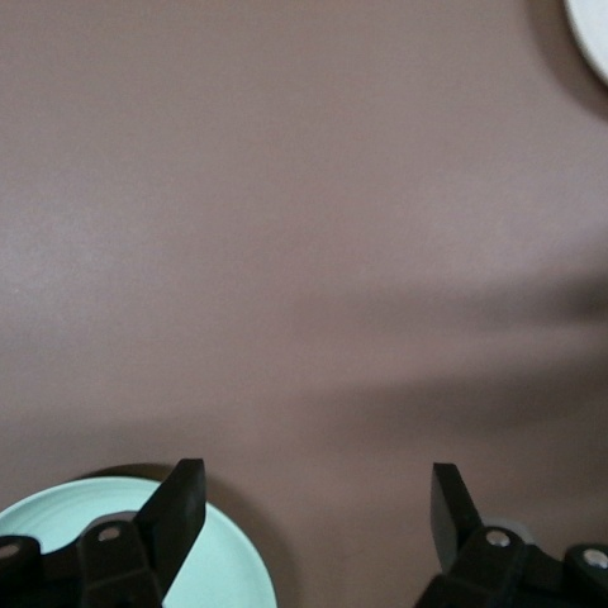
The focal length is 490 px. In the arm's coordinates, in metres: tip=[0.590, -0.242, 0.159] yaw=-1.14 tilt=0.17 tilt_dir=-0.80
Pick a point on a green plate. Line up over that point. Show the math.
Green plate: pixel (224, 573)
Where the gripper would land: (295, 396)
Error right in the image ≈ -0.049 m
Error up in the image ≈ -0.115 m
Image right, in the arm's axes = (cos(yaw), sin(yaw)) = (cos(-1.14), sin(-1.14)) = (0.418, -0.909)
Image up, in the arm's axes = (-sin(yaw), cos(yaw)) = (0.909, 0.418)
Move = error right * image right + error up * image up = -0.049 * (0.418, -0.909) + (-0.115) * (0.909, 0.418) = (-0.125, -0.004) m
Goal = tip + move = (0.590, -0.242) + (-0.125, -0.004) = (0.465, -0.246) m
Length of the move = sqrt((-0.125)^2 + (-0.004)^2) = 0.125 m
Lined up already (within 0.02 m)? 0.125 >= 0.02, so no
